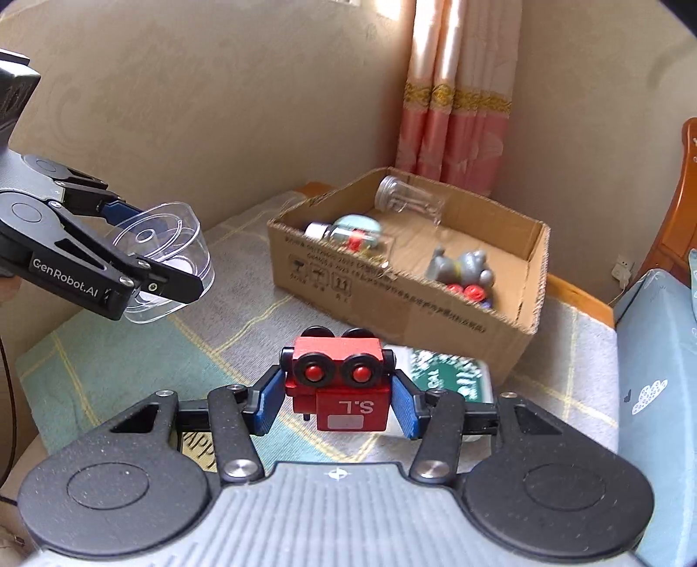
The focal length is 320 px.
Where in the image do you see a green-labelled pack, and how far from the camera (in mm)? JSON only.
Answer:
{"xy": [453, 371], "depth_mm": 220}

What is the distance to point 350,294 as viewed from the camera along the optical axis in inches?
11.15

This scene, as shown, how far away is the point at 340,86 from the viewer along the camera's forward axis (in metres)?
0.513

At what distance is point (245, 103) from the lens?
384 millimetres

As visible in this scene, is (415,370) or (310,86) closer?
(415,370)

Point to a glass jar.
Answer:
[409, 199]

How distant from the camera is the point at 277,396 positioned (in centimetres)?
11.8

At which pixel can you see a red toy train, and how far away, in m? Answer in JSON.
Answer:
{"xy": [340, 380], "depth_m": 0.122}

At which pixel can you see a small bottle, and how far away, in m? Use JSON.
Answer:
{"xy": [344, 229], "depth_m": 0.324}

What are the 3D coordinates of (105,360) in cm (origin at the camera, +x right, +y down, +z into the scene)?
(-22.3, 5.9, 25.0)

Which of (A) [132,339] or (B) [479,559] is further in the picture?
(A) [132,339]

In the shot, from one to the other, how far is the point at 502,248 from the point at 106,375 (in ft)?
1.630

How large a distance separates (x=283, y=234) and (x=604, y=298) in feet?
4.754

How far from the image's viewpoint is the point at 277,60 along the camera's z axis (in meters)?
0.381

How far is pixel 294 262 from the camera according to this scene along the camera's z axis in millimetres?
301

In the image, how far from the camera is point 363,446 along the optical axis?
0.713ft

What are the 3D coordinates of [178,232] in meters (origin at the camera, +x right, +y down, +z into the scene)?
(-0.107, -0.045, 0.199)

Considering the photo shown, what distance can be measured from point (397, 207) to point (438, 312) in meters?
0.237

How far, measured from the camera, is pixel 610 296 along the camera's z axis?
104.2 cm

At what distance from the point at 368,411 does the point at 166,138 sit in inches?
14.91

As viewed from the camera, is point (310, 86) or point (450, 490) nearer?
point (450, 490)
